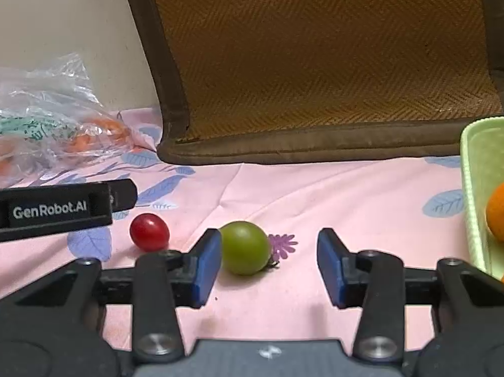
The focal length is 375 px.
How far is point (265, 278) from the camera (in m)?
0.191
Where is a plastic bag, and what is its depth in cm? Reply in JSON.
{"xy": [25, 122], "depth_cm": 37.3}
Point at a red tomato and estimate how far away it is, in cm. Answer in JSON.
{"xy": [149, 231], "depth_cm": 22.1}
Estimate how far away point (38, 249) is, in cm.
24.3
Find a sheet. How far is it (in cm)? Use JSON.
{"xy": [352, 198], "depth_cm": 24.9}
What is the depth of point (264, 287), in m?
0.185
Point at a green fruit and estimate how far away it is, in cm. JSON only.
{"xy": [244, 246], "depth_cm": 18.8}
